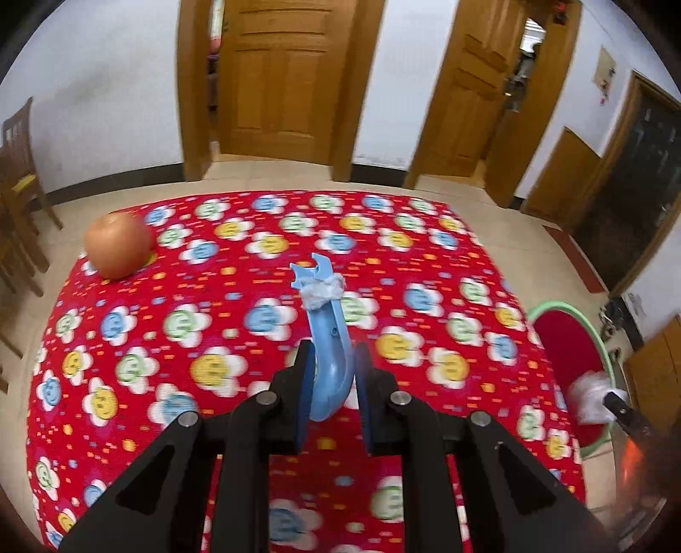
**Question:** Calculate the distance from the orange-red fruit located at (116, 244) to the red flower-patterned tablecloth located at (238, 272). Measure in millimeters. A rough figure will do.
**Answer:** 130

**Question:** Which sits closer to the camera, the orange-red fruit located at (116, 244) or the spot at pixel (306, 81), in this frame?
**Answer:** orange-red fruit located at (116, 244)

**Question:** Give the depth of the red flower-patterned tablecloth located at (238, 272) relative to the camera. Measure in millimeters. A rough figure will do.
**Answer:** 235

**Question:** the camera and the spot at pixel (215, 260) more than 150 mm apart? Write 1 for yes and 0 for no.
**Answer:** 1

**Question:** Estimate how far from the lens the spot at pixel (409, 134) is. Measure in millimeters. A rough figure will do.
**Answer:** 1270

**Question:** Find the distance between the spot at pixel (407, 370) and the camera. Measure in millimeters. A rough figure will do.
**Answer:** 196

**Question:** How far does the camera sit from the spot at pixel (198, 76) (millimeters)? A rough figure will do.
**Answer:** 903

